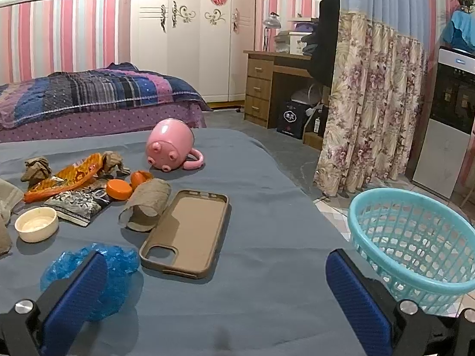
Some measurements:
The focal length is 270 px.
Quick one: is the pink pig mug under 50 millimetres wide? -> No.
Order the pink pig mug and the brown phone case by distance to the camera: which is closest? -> The brown phone case.
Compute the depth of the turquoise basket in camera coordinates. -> 379 millimetres.
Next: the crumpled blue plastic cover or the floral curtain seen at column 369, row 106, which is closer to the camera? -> The crumpled blue plastic cover.
